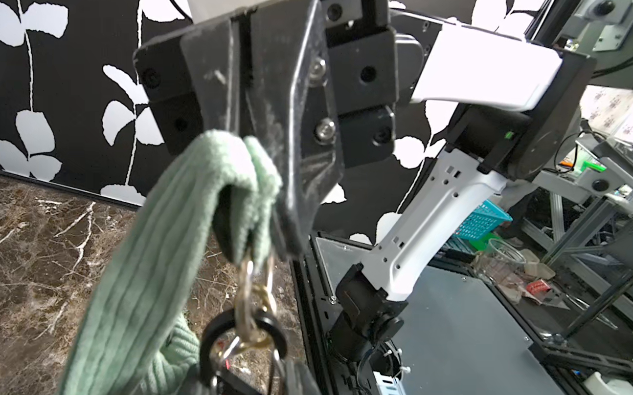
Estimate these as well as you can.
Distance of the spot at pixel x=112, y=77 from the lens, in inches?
The spot at pixel x=112, y=77 sits about 21.9 inches away.
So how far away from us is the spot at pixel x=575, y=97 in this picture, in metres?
Estimated at 0.353 metres.
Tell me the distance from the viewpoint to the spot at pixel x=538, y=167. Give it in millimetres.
390 millimetres.
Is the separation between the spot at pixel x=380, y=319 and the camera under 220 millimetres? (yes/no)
no
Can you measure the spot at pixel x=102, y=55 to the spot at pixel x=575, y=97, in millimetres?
I'd say 668 millimetres.
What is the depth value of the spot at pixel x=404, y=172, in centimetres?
Depth: 80.0 centimetres.
